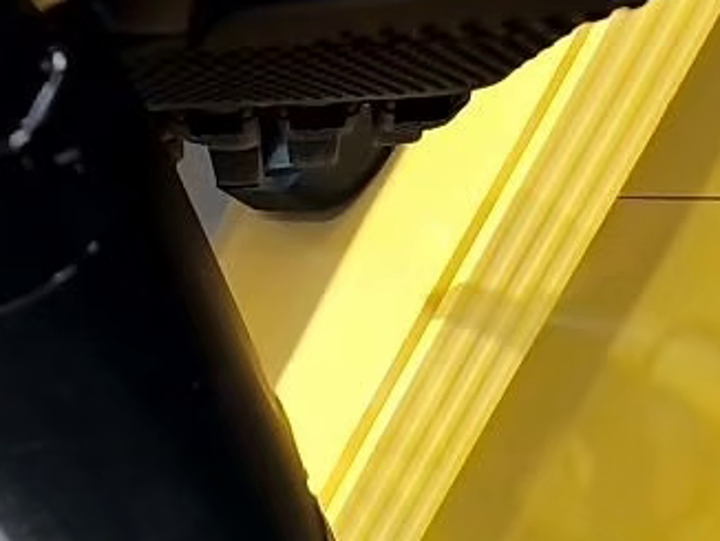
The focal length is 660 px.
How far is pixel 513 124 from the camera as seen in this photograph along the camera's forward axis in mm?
276

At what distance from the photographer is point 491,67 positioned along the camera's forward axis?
0.08 meters

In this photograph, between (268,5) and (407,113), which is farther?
(407,113)

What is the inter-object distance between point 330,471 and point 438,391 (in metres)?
0.05

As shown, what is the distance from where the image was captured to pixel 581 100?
26.8cm

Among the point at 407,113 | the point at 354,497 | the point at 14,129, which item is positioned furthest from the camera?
the point at 354,497

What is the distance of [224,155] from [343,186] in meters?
0.26

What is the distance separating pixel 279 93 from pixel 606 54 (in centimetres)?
21.8

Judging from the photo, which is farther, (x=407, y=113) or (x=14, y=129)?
(x=407, y=113)

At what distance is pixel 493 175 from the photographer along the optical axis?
269 millimetres

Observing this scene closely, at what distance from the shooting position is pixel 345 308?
1.033 feet

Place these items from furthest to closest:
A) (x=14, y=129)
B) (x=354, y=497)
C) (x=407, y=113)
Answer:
(x=354, y=497) → (x=407, y=113) → (x=14, y=129)

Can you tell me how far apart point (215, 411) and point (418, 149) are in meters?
0.28

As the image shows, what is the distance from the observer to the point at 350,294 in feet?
1.05

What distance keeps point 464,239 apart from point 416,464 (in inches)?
3.41

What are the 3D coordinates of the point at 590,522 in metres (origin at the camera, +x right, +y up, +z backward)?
(0.199, -0.221, -0.601)

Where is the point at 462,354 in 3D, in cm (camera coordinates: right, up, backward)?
(3.7, -3.2, -25.5)

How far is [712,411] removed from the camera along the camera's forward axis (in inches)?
22.07

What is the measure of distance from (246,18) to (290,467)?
0.153 feet

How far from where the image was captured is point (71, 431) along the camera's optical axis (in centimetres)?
5.7

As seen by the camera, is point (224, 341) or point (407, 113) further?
point (407, 113)

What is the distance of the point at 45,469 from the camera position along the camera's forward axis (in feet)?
0.19

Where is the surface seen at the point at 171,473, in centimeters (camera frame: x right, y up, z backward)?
(-1.8, -2.0, -6.2)
